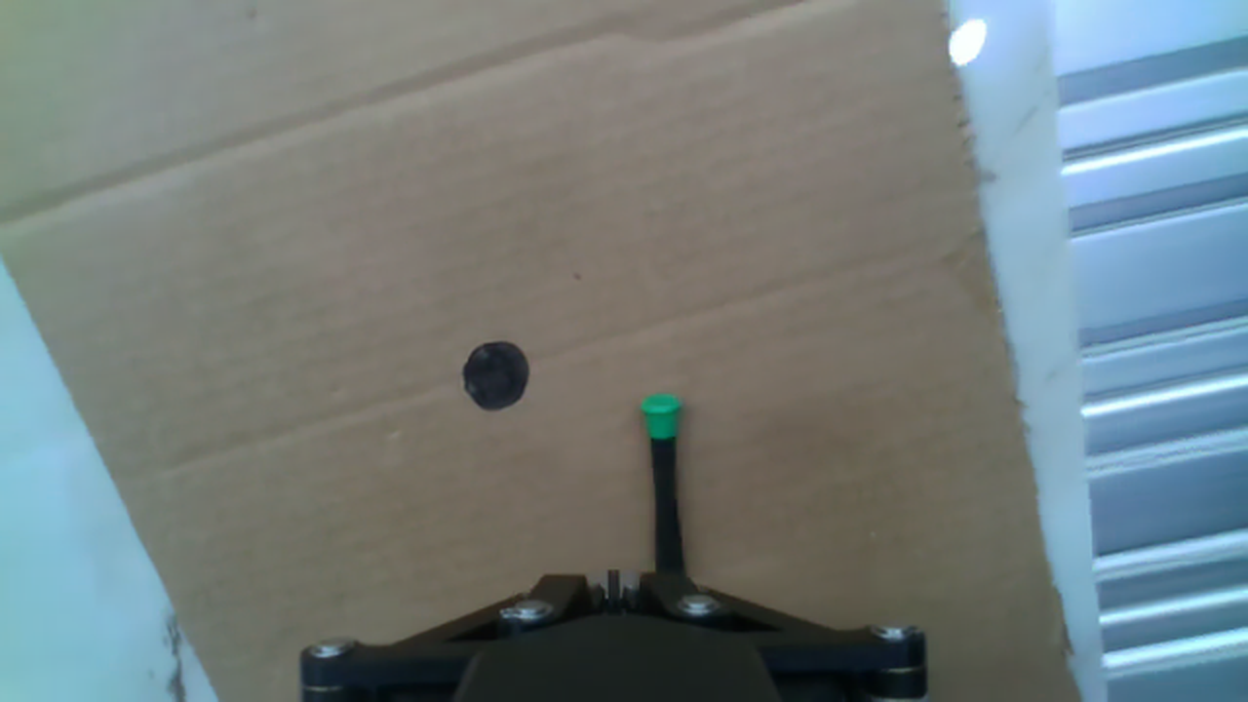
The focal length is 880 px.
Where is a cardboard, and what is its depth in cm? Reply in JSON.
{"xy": [660, 201], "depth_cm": 26.5}
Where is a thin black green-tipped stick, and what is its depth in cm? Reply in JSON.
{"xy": [660, 408], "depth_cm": 27.9}
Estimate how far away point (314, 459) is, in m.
0.29
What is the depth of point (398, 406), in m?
0.28
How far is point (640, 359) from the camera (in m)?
0.28
